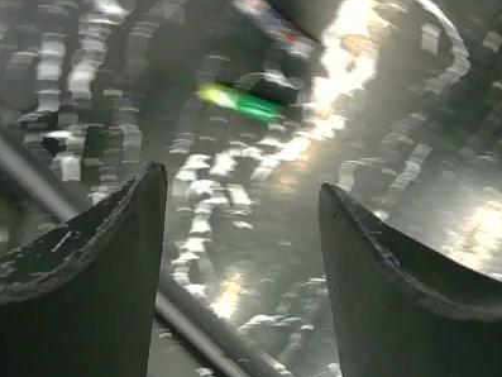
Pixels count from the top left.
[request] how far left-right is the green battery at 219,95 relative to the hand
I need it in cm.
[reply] 1.1 cm to the left
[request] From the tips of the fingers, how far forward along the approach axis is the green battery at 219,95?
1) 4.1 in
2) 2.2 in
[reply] 1
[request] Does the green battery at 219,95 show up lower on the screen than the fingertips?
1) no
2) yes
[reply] 1
